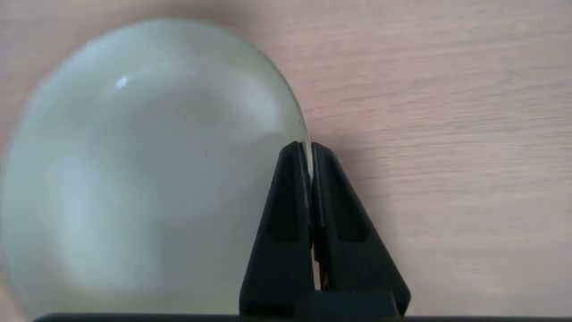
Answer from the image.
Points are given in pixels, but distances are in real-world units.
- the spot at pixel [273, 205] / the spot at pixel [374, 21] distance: 14.0 centimetres.
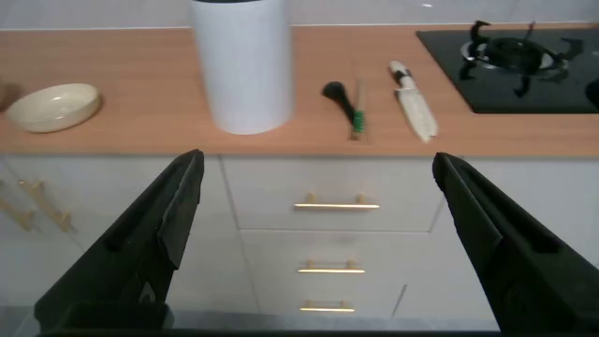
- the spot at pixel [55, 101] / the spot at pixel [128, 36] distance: 37.4 centimetres.
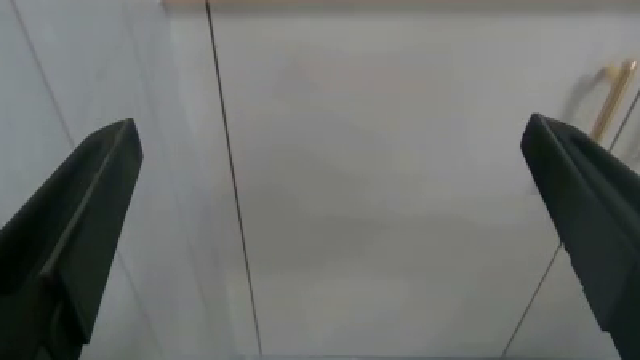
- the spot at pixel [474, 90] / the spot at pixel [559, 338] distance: 53.3 centimetres.
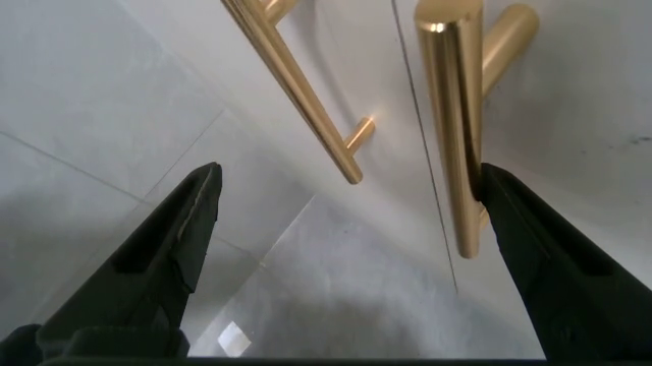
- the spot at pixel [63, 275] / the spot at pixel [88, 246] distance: 6.3 centimetres.
